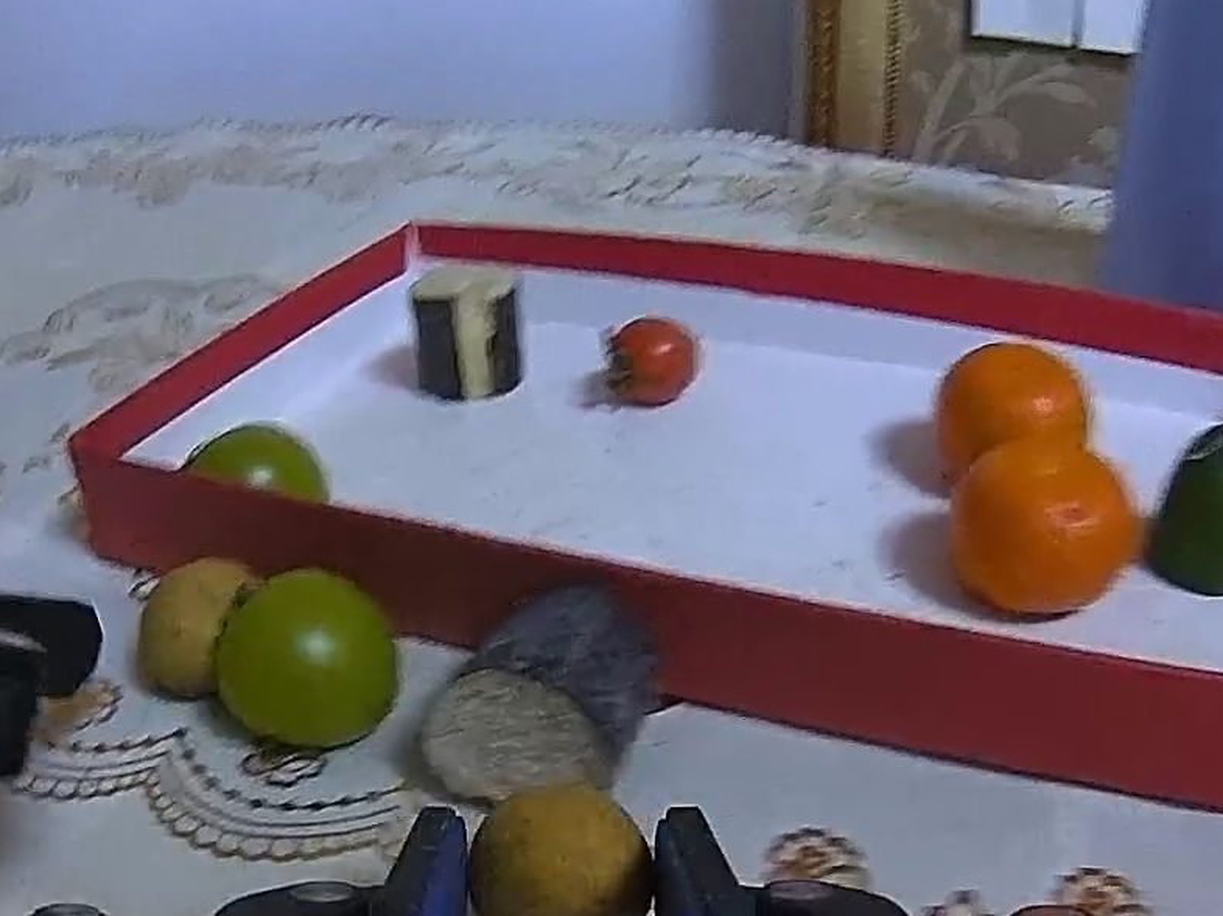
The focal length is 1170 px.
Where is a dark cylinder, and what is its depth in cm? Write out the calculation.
Pixel: (467, 332)
Edges: (462, 268), (472, 401)
Size in pixels = sqrt((472 - 462)^2 + (401 - 268)^2) = 133 px
Actual size: about 4.1 cm
Depth = focal length * actual size / size in pixels = 1170 * 4.1 / 133 = 36.1 cm
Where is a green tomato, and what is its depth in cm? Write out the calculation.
Pixel: (262, 464)
Edges: (205, 443), (326, 471)
Size in pixels = sqrt((326 - 205)^2 + (471 - 443)^2) = 124 px
Actual size: about 3.1 cm
Depth = focal length * actual size / size in pixels = 1170 * 3.1 / 124 = 29.2 cm
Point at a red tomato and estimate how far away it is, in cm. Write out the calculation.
Pixel: (651, 360)
Edges: (604, 354), (698, 371)
Size in pixels = sqrt((698 - 604)^2 + (371 - 354)^2) = 96 px
Actual size: about 2.8 cm
Depth = focal length * actual size / size in pixels = 1170 * 2.8 / 96 = 34.1 cm
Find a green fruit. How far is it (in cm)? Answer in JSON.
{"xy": [1211, 510], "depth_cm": 25.0}
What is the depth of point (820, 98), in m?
0.850
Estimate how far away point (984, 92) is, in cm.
82.9
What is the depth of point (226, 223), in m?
0.552
